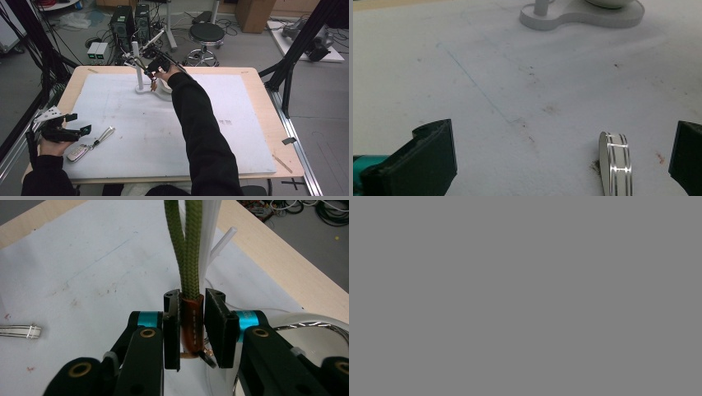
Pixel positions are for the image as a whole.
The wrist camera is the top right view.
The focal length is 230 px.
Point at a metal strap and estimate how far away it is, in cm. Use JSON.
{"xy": [617, 184], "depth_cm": 15.9}
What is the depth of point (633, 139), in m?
0.211
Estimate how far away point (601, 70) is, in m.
0.281
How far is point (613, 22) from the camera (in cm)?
36.4
